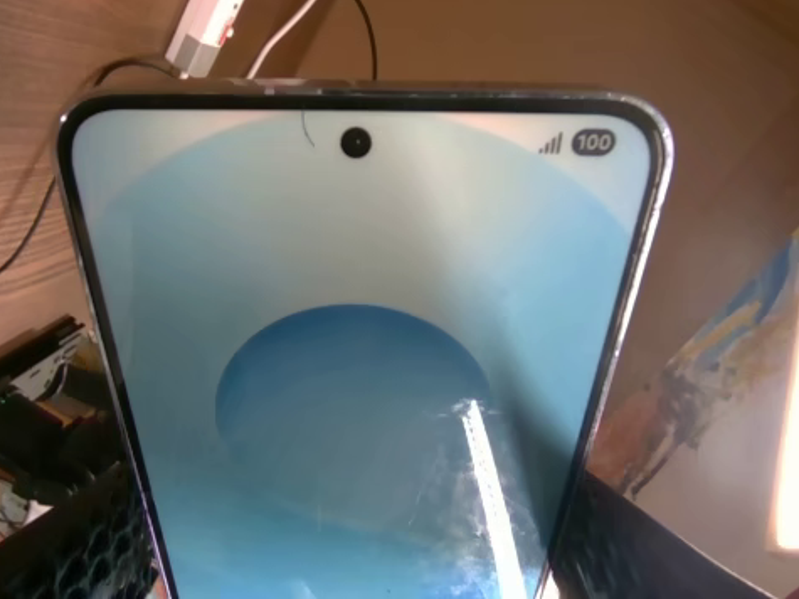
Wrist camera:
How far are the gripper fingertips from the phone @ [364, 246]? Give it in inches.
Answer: 1.9 in
